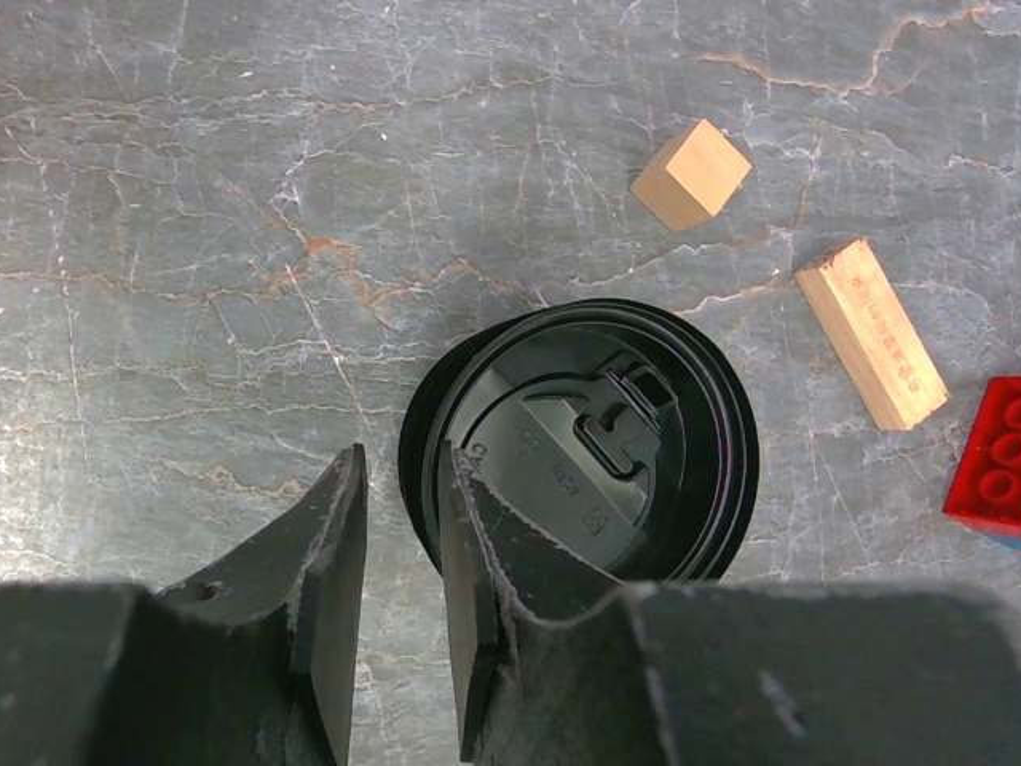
Of the pair the black lid and the small wood block at column 688, row 182, the one farther out is the small wood block.
The small pale wooden block at column 843, row 283 lies at roughly 10.3 inches from the camera.
Going straight from the small wood block at column 688, row 182 to the black lid at column 589, row 402 covers 4.0 inches.
The estimated length of the small pale wooden block at column 843, row 283 is 3.0 inches.
